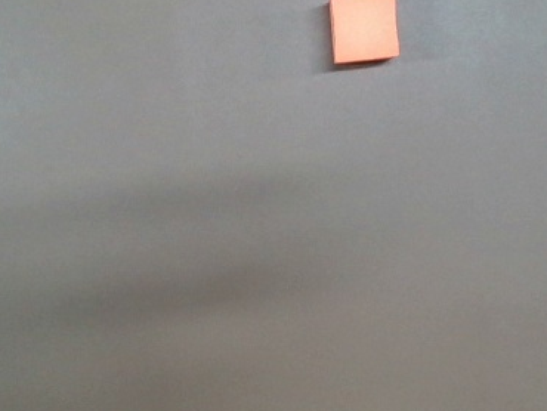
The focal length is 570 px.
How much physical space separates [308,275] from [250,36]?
261mm

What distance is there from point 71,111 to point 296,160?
242mm

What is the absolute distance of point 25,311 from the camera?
2.187 ft

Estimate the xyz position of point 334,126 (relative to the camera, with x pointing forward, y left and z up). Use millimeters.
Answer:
(599, -65, 82)

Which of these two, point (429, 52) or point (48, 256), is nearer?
point (429, 52)

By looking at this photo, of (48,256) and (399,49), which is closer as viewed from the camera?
(399,49)

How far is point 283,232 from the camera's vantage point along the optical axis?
0.625 metres

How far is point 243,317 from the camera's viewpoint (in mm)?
647

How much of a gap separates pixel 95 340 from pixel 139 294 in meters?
0.079

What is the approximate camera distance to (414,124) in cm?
59.2

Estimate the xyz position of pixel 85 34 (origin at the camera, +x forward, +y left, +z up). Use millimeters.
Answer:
(601, 192, 175)

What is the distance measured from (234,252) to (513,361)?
34.2 centimetres

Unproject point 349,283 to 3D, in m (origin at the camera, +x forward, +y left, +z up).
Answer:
(0.630, -0.085, -0.086)

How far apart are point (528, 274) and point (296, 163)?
0.283 metres

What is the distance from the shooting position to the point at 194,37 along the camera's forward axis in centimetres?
59.3

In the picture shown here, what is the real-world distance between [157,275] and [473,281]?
0.352 m

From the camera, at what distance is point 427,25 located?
57.2cm

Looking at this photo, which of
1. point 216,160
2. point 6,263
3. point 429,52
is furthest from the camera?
point 6,263

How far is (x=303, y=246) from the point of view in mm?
626

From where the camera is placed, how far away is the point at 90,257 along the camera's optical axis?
64.8 cm

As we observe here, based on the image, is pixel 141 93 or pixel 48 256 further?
pixel 48 256

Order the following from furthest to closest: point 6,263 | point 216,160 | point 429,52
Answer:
point 6,263 > point 216,160 > point 429,52

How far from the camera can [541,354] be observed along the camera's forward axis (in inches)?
24.73
